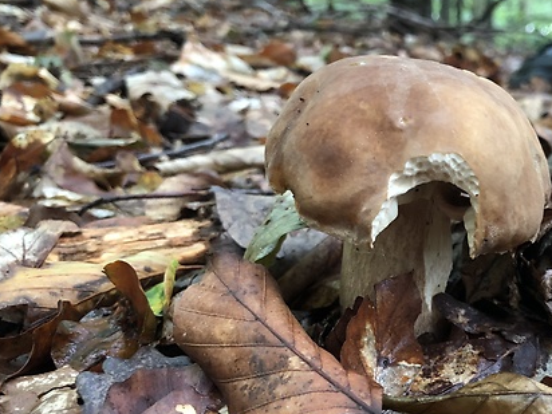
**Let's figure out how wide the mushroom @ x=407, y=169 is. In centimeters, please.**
About 8.6 cm.

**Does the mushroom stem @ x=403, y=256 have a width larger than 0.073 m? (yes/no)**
no

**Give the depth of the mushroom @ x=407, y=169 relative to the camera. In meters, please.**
It's 0.265 m away.

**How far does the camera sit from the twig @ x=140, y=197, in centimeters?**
Approximately 41.0 cm.

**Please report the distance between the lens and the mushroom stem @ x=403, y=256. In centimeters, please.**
Maybe 31.3 cm.

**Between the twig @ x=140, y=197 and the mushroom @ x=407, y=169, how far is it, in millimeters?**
~190 mm

